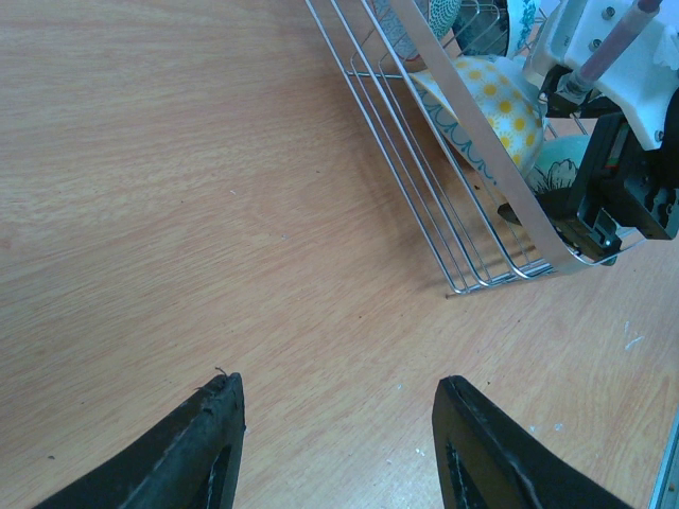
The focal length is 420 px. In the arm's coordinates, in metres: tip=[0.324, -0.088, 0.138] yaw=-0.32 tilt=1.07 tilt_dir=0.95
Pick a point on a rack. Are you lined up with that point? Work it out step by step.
Rack: at (482, 251)
Going straight down, the gripper lands at: (209, 447)
Error right in the image ≈ 0.205 m
Error up in the image ≈ 0.166 m
Image right, in the arm's axes = (cos(yaw), sin(yaw)) = (cos(-0.32), sin(-0.32)) = (0.949, -0.315)
Image up, in the arm's axes = (-sin(yaw), cos(yaw)) = (0.315, 0.949)
Move = error right × image right + error up × image up = 0.205 × (0.949, -0.315) + 0.166 × (0.315, 0.949) = (0.247, 0.093) m
New position = tip + move = (0.324, -0.088) + (0.247, 0.093) = (0.571, 0.005) m
Length of the move = √(0.247² + 0.093²) = 0.264 m
Lined up (within 0.02 m)? 0.264 ≥ 0.02, so no
